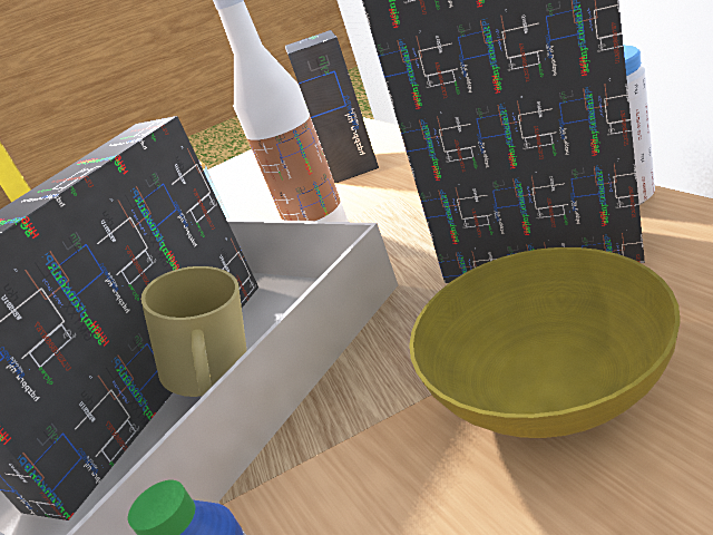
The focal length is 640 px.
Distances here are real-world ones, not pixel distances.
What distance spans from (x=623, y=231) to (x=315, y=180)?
1.140 ft

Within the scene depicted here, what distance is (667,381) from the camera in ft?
1.438

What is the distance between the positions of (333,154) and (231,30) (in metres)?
0.284

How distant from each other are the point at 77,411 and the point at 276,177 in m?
0.327

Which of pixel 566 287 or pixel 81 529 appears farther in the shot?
pixel 566 287

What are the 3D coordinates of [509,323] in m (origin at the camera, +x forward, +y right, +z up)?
(0.526, 0.128, -0.047)

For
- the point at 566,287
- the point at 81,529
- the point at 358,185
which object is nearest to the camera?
the point at 81,529

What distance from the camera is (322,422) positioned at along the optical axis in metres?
0.519

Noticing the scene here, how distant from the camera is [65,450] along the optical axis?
0.515 metres

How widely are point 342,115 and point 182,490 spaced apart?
2.165 feet

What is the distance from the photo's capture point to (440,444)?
18.09 inches

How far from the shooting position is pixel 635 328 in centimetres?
46.3

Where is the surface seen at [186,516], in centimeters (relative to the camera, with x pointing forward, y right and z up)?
(33.1, -8.6, -12.6)

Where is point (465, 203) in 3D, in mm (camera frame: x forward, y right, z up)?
(575, 99, 58)

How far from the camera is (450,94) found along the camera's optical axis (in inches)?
20.57

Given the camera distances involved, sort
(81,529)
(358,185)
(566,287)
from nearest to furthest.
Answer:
(81,529), (566,287), (358,185)

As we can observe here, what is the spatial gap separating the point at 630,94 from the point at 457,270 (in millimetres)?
229

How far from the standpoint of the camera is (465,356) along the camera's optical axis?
506mm

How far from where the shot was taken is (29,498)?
516 mm

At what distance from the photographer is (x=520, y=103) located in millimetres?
510

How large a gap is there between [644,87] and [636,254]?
0.533 feet
